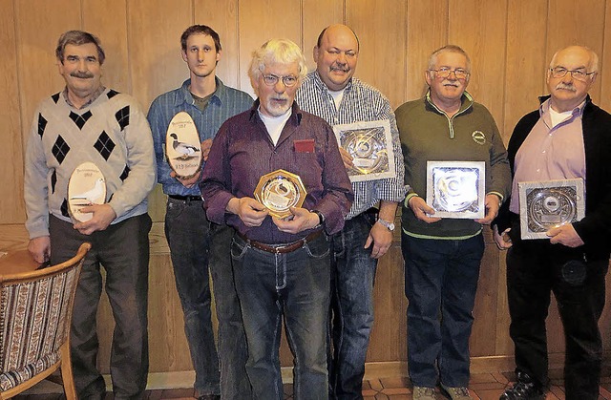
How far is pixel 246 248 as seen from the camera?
2033 mm

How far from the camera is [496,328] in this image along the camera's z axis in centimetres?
321

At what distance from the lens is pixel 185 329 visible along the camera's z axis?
2.72m

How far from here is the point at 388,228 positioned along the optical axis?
2.45m

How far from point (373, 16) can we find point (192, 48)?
102 centimetres

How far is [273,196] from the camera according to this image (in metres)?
1.94

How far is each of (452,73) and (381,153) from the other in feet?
1.80

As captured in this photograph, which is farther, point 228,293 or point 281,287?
point 228,293

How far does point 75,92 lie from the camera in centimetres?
247

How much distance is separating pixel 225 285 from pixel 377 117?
1030 millimetres

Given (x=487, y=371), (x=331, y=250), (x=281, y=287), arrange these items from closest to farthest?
1. (x=281, y=287)
2. (x=331, y=250)
3. (x=487, y=371)

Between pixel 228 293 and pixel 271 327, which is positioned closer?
pixel 271 327

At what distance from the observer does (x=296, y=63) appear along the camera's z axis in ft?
6.52

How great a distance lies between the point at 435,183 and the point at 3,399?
6.39 feet

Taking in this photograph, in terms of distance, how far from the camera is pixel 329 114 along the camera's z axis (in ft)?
7.88

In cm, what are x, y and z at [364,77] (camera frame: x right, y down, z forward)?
(32, -67, 299)

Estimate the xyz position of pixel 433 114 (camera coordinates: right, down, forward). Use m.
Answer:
(0.62, -0.41, 2.61)

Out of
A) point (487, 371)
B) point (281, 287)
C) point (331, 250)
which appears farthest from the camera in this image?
point (487, 371)

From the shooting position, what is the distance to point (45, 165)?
2545mm

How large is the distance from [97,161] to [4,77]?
2.71ft

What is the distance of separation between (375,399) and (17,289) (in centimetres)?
187

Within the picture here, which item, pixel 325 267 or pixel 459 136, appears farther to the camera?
pixel 459 136

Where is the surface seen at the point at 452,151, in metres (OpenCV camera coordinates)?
(0.69, -0.23, 2.56)
